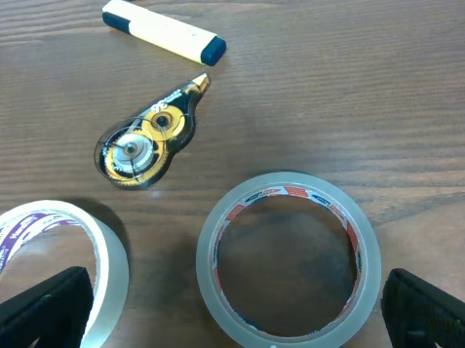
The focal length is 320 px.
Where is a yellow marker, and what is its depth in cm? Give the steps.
Position in the image: (164, 32)
Edges: (158, 46), (168, 18)
Size in pixels = √((168 - 158)² + (46 - 18)²) = 30 px
Real size ≈ 2.5 cm
Distance from the camera = focal length · real size / size in pixels = 320 · 2.5 / 30 = 26.7 cm
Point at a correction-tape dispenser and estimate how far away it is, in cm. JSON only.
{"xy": [143, 144], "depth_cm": 20.5}
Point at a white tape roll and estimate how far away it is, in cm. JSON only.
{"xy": [36, 213], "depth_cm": 18.0}
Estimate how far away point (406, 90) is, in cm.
21.2
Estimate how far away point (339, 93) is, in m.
0.218
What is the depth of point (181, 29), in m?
0.247
